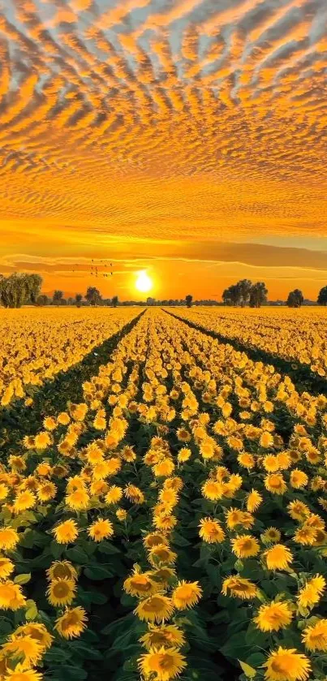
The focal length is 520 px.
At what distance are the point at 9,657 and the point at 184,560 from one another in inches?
76.6

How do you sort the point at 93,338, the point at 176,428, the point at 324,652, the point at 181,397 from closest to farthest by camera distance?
the point at 324,652, the point at 176,428, the point at 181,397, the point at 93,338

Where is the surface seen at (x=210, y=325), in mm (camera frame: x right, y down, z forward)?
(3448, -1070, 37969)

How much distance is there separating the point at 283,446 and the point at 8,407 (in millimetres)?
6960

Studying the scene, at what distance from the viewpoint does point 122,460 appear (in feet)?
21.1

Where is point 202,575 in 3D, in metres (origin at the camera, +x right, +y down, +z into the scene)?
(0.35, 2.13, 4.69)

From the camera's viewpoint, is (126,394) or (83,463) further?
(126,394)

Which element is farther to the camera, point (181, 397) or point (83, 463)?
point (181, 397)

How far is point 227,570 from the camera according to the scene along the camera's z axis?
4.00m

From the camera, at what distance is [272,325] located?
3869cm

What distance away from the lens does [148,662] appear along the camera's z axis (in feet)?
8.91

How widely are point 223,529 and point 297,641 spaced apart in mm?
1583

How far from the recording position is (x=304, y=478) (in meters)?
5.57

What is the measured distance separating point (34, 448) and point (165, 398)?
3384mm

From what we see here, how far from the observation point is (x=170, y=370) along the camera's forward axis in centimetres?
1758

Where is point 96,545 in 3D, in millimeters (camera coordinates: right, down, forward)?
(-580, 1783, 4520)

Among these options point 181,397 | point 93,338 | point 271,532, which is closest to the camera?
point 271,532

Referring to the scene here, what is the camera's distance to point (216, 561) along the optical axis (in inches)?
172

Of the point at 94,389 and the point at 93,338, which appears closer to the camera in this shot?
the point at 94,389

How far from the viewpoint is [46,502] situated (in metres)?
5.34

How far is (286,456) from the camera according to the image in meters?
6.04

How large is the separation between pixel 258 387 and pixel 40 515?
22.1ft

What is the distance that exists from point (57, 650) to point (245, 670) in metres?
1.14
